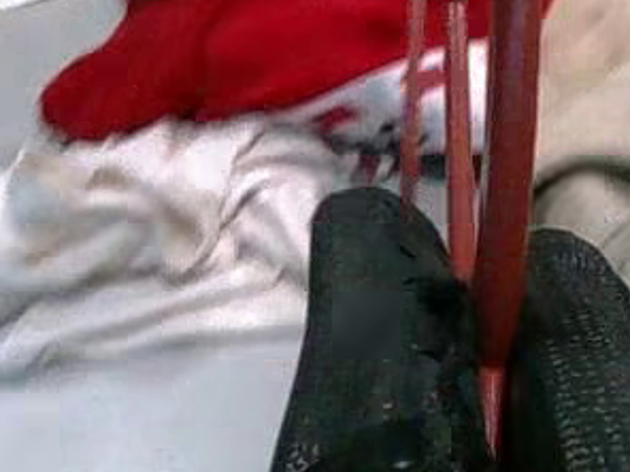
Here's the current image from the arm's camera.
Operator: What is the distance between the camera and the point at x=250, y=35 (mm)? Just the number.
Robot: 356
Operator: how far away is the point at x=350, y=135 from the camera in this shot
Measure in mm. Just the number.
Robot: 358
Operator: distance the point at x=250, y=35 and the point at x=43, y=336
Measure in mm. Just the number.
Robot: 143
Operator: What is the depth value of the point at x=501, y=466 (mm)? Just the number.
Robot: 64
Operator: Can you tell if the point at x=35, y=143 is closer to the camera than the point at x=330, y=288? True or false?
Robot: false
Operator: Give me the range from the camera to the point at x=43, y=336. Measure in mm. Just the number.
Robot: 301
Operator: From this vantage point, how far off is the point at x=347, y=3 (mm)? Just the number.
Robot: 362
